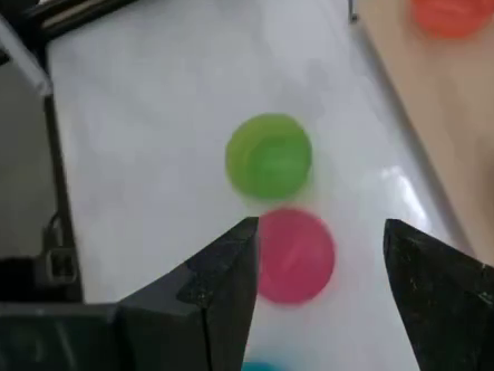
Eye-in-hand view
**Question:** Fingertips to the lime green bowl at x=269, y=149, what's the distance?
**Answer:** approx. 41.3 centimetres

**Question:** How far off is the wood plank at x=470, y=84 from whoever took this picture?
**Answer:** approx. 44.1 centimetres

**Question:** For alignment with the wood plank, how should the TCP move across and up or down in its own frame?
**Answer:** 21.1 centimetres to the right / 0.0 centimetres up

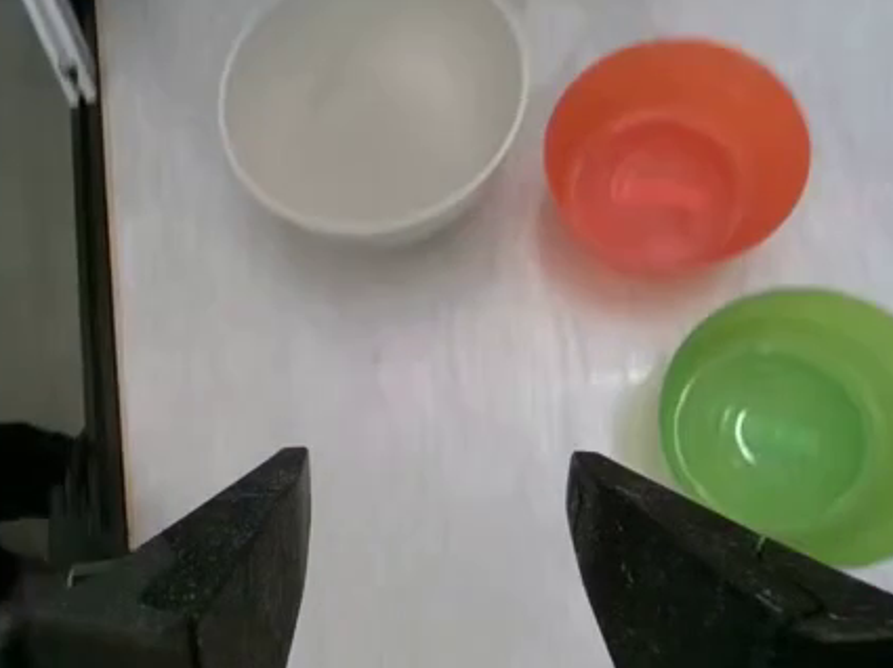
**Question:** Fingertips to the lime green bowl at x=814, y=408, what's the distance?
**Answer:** approx. 29.0 centimetres

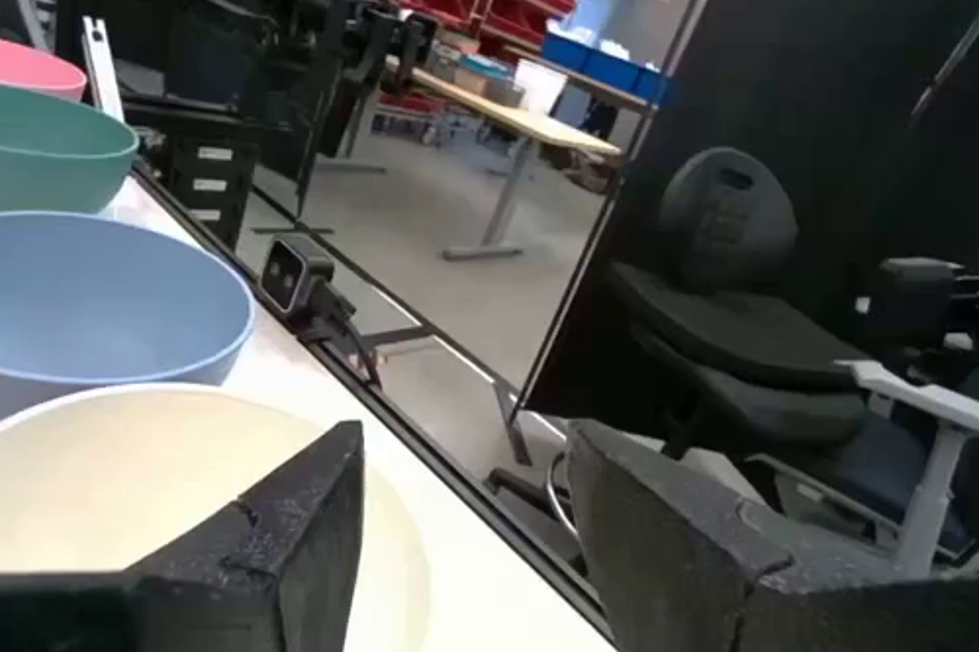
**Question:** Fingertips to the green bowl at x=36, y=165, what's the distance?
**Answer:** approx. 40.9 centimetres

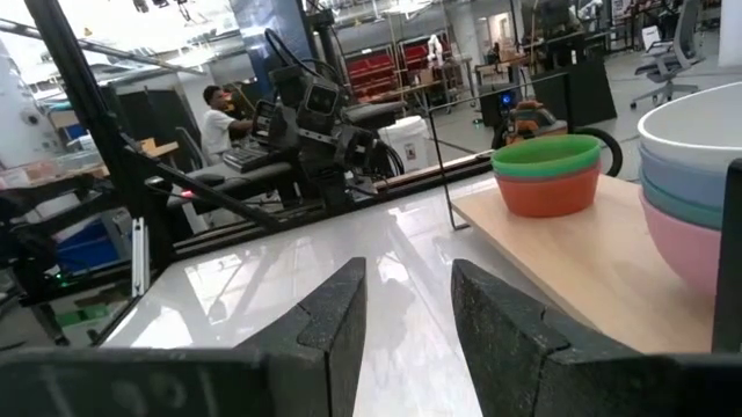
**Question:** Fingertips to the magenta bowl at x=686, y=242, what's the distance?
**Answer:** approx. 20.7 centimetres

